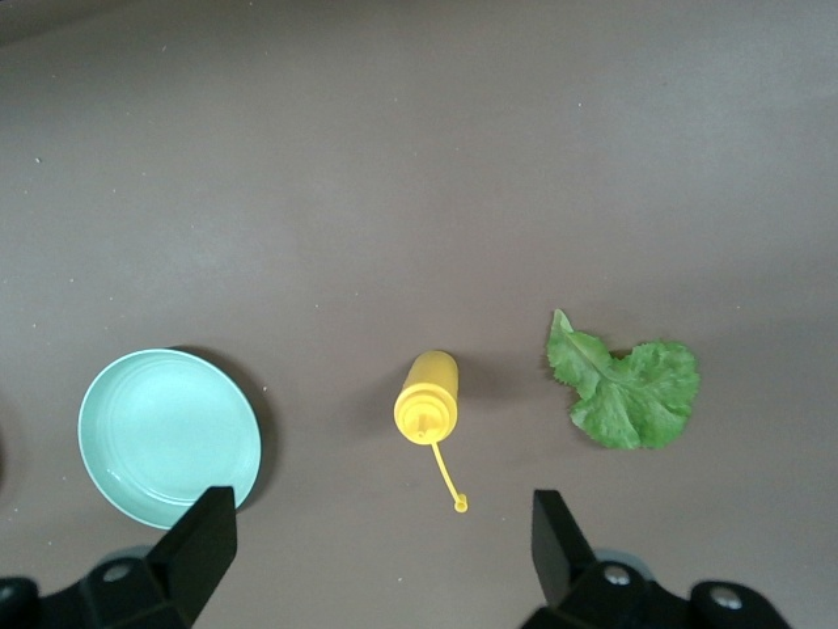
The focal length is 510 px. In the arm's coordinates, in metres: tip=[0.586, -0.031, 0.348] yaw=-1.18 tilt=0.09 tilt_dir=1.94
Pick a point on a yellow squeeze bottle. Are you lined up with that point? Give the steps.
Yellow squeeze bottle: pixel (426, 405)
Where the gripper would land: (440, 336)
Gap right in the picture ≈ -0.003 m
Gap up in the picture ≈ -0.027 m
Picture right, in the arm's axes = (cos(yaw), sin(yaw)) = (cos(-1.18), sin(-1.18)) = (0.381, -0.925)
Picture up, in the arm's axes = (-sin(yaw), cos(yaw)) = (0.925, 0.381)
Move = gap right * picture right + gap up * picture up = -0.003 * (0.381, -0.925) + (-0.027) * (0.925, 0.381) = (-0.026, -0.008) m
Goal = tip + move = (0.586, -0.031) + (-0.026, -0.008) = (0.560, -0.039) m
Length of the move = sqrt((-0.026)^2 + (-0.008)^2) = 0.027 m
Lined up (within 0.02 m)? 0.027 >= 0.02, so no
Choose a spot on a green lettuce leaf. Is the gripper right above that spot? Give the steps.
Green lettuce leaf: pixel (635, 399)
Where the gripper would land: (440, 336)
Gap right in the picture ≈ 0.191 m
Gap up in the picture ≈ -0.061 m
Picture right, in the arm's axes = (cos(yaw), sin(yaw)) = (cos(-1.18), sin(-1.18)) = (0.381, -0.925)
Picture up, in the arm's axes = (-sin(yaw), cos(yaw)) = (0.925, 0.381)
Move = gap right * picture right + gap up * picture up = 0.191 * (0.381, -0.925) + (-0.061) * (0.925, 0.381) = (0.016, -0.200) m
Goal = tip + move = (0.586, -0.031) + (0.016, -0.200) = (0.602, -0.231) m
Length of the move = sqrt(0.016^2 + (-0.200)^2) = 0.201 m
Lined up (within 0.02 m)? 0.201 >= 0.02, so no
